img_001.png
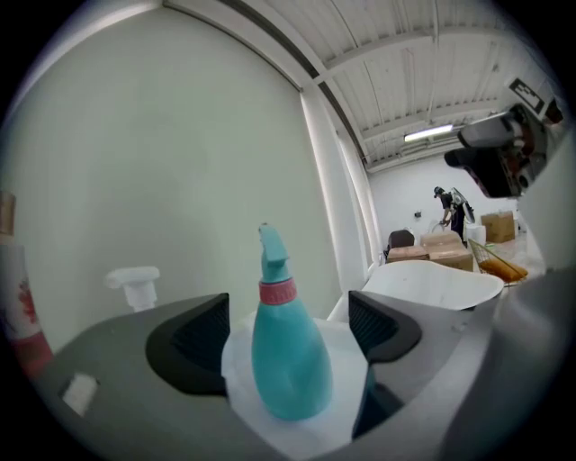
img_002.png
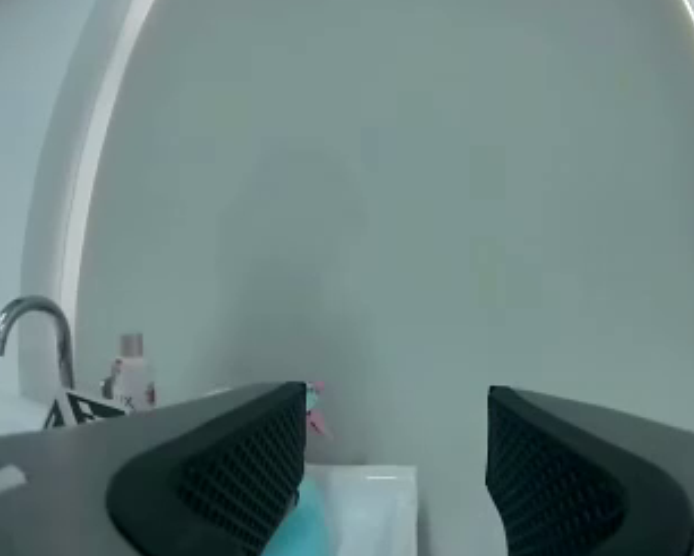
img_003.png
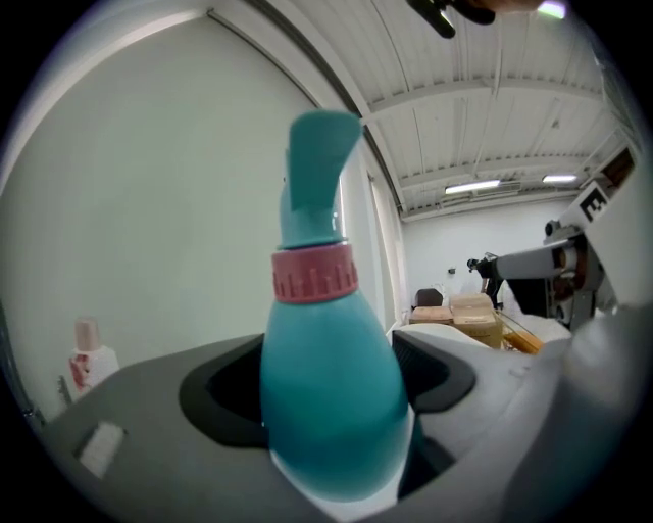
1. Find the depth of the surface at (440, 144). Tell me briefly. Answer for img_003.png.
Estimated at 1.713 metres.
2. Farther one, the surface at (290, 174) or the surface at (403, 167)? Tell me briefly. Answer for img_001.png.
Farther: the surface at (403, 167)
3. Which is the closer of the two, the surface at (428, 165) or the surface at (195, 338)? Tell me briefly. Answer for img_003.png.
The surface at (195, 338).
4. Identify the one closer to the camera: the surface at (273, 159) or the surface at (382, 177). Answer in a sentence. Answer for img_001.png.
It's the surface at (273, 159).
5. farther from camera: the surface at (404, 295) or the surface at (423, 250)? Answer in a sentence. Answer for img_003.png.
The surface at (423, 250) is deeper.
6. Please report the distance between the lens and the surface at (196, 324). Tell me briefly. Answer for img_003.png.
Somewhere near 0.289 metres.
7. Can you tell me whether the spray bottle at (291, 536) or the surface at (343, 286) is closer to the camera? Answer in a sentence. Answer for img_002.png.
It looks like the spray bottle at (291, 536) is nearer.
